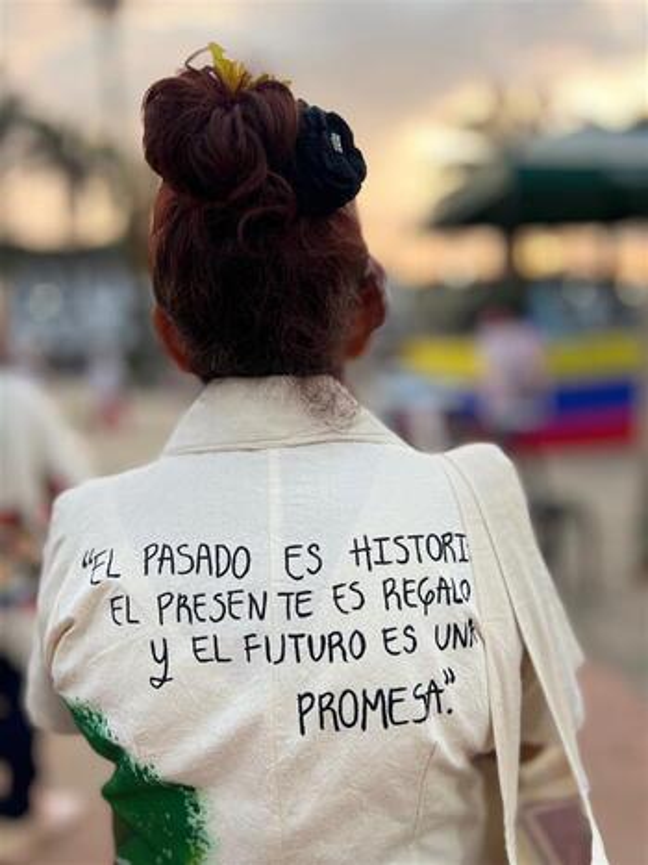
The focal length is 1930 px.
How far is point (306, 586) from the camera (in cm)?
144.2
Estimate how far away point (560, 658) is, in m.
1.533
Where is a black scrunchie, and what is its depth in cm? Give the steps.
Location: (324, 163)
Edge pixels: (319, 108), (326, 215)
Span in the image = sqrt((326 - 319)^2 + (215 - 108)^2) = 107 px
Actual span ≈ 8.0 cm
Distance from the camera = focal length * actual span / span in the image = 1930 * 8.0 / 107 = 144.3 cm
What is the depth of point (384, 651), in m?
1.442
